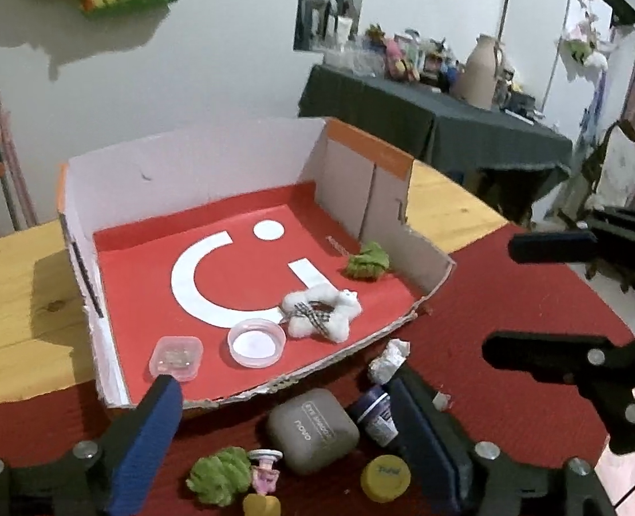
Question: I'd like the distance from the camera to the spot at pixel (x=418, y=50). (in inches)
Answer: 47.7

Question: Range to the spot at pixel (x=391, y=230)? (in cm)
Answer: 33.5

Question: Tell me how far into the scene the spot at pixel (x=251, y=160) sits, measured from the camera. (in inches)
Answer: 13.7

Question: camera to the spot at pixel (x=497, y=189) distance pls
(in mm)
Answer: 1771

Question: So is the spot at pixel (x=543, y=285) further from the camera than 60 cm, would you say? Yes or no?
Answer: no

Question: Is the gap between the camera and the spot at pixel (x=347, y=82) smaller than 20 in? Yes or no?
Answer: no

